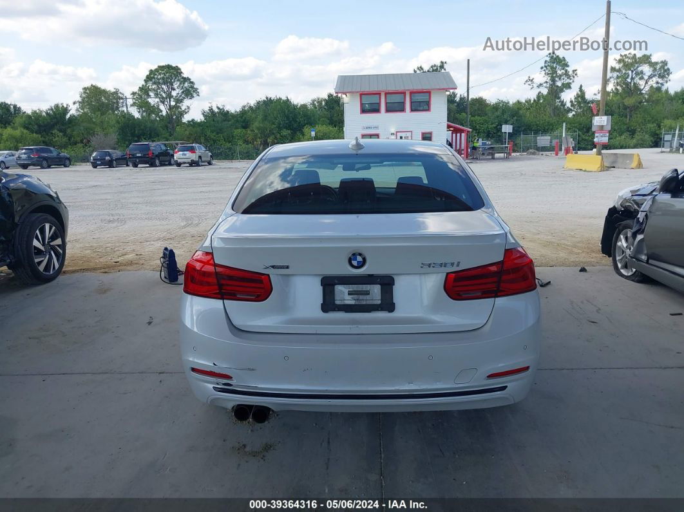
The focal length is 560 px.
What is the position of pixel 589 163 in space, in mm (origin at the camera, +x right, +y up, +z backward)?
(11872, 4415, -26922)

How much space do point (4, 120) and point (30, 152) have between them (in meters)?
29.8

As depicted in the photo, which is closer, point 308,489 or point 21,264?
point 308,489

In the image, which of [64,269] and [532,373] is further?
[64,269]

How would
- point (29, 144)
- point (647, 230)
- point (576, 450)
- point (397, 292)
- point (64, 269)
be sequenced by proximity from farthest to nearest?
point (29, 144) → point (64, 269) → point (647, 230) → point (576, 450) → point (397, 292)

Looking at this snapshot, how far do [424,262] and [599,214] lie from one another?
10.8 metres

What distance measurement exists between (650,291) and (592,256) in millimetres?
1861

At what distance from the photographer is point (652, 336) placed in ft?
15.5

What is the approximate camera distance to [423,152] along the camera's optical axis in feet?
12.9

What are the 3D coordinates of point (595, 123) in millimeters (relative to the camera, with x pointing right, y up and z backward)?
(13081, 6815, -28984)

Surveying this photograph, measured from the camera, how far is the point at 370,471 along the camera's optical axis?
2975mm

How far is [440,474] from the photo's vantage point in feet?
9.61

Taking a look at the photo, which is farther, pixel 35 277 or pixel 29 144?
pixel 29 144

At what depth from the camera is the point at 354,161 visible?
12.6 ft

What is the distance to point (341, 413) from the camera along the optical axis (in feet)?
11.8

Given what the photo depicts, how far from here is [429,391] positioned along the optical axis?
2.64 m

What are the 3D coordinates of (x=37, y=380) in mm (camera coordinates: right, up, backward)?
(-2199, -903, -4059)

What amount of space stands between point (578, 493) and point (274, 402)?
156 cm

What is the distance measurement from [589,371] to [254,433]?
7.99ft

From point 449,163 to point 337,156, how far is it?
2.50ft

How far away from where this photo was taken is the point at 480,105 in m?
79.3

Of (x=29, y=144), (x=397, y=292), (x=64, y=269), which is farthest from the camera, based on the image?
(x=29, y=144)

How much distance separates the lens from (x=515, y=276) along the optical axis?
2.71 m
